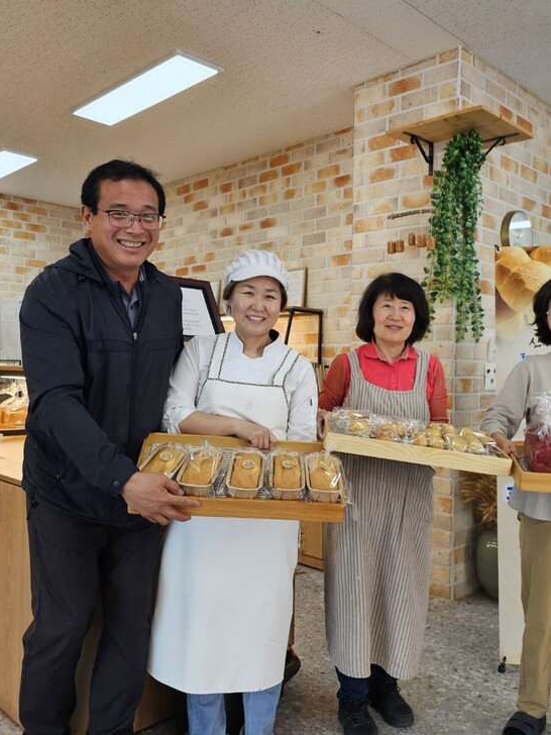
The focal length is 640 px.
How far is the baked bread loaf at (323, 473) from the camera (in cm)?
163.3
